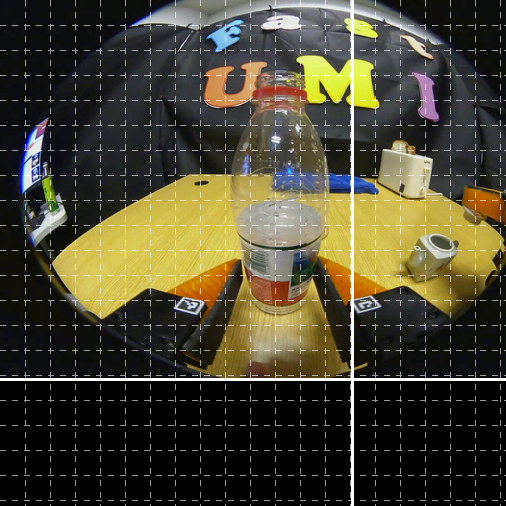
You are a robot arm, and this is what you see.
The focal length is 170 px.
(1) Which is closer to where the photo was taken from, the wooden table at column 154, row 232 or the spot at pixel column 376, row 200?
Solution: wooden table at column 154, row 232
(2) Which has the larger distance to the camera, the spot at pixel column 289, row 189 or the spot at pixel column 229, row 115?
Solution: spot at pixel column 229, row 115
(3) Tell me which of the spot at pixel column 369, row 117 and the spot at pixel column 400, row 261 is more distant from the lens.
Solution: spot at pixel column 369, row 117
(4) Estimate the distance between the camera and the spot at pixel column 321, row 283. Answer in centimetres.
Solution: 10.2
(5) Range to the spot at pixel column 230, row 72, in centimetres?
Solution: 59.7
